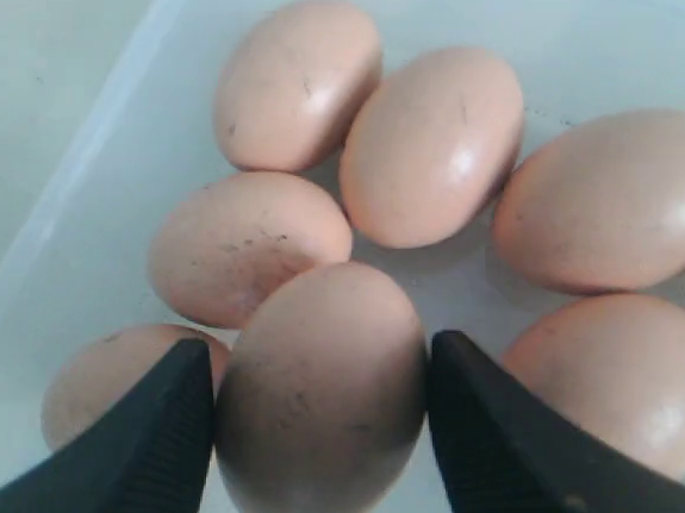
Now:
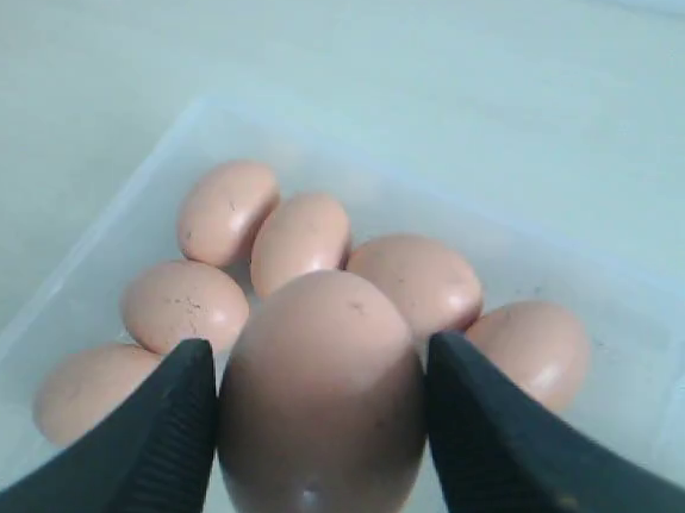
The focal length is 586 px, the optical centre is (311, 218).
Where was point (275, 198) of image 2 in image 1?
[380, 63]
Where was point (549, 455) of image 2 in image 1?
on the gripper
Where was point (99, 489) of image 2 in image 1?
on the gripper
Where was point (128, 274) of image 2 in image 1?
[156, 196]
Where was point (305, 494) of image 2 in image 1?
moved
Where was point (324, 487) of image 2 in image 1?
moved
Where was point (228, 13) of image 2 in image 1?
out of view
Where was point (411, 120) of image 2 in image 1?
out of view
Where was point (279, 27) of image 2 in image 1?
out of view
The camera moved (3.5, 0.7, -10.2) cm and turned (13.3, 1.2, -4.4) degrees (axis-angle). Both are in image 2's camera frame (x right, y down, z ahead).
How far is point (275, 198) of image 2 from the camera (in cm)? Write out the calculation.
In image 1: (380, 63)
Lens distortion: small
Corrected for the turn = (380, 63) rotated by (-13.3, -1.2, 4.4) degrees = (372, 208)
Disparity in x = 372 - 275 = 97 px
Pixels from centre = 372 - 311 = 61 px
Depth = (focal length * move right - pixels from centre * move ahead) / disparity = (586 * 3.5 - 61 * (-10.2)) / 97 = (2051 - (-622.2)) / 97 = 2673.2 / 97 = 27.6 cm
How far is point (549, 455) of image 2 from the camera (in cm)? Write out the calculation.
In image 1: it moves with the camera, so can't triangulate
Estimated depth ≈ 7.4 cm
